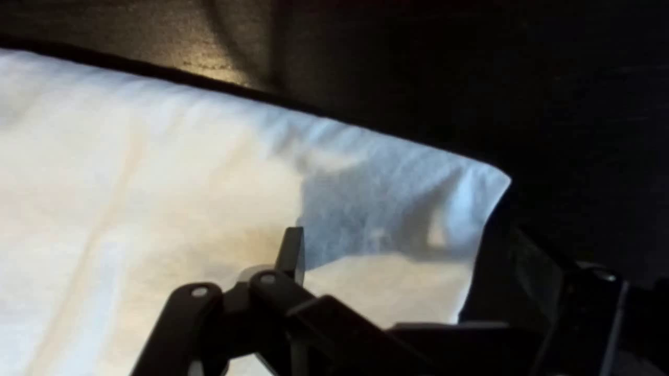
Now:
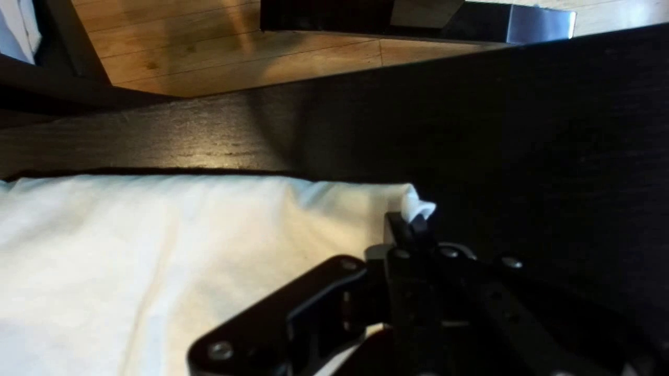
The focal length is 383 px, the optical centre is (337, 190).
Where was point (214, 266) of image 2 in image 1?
[104, 204]
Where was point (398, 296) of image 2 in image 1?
on the gripper
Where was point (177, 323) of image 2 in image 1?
[73, 265]
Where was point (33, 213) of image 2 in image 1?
out of view
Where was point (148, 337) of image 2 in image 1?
[44, 279]
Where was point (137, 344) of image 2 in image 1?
[34, 285]
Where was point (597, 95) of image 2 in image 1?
out of view
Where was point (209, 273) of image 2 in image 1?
[100, 212]
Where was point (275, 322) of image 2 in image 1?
on the gripper
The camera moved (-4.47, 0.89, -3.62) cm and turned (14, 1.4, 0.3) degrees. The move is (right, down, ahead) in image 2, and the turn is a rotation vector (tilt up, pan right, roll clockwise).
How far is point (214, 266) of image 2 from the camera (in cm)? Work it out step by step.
Same point in image 1: (104, 204)
Lens distortion: small
Corrected for the turn = (104, 204) rotated by (-14, -1.4, -0.3) degrees = (81, 303)
Shift in x = 81 - 214 = -133 px
Pixels from centre = 81 - 337 = -256 px
Depth = (focal length * move right - pixels from centre * move ahead) / shift = (383 * (-4.47) - (-256) * (-3.62)) / (-133) = (-1712.01 - 926.72) / (-133) = -2638.73 / (-133) = 19.8 cm
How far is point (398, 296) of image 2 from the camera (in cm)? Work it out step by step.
Same point in image 1: it moves with the camera, so can't triangulate
Depth by eye ≈ 9.8 cm
